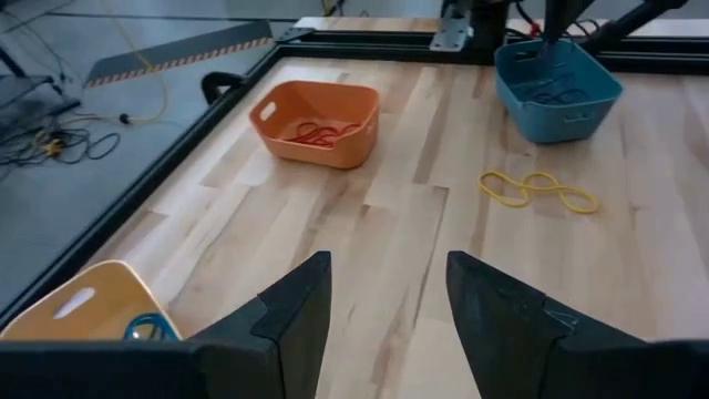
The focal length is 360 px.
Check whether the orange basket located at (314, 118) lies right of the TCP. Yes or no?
no
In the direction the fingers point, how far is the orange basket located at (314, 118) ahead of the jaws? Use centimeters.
42.3 cm or so.
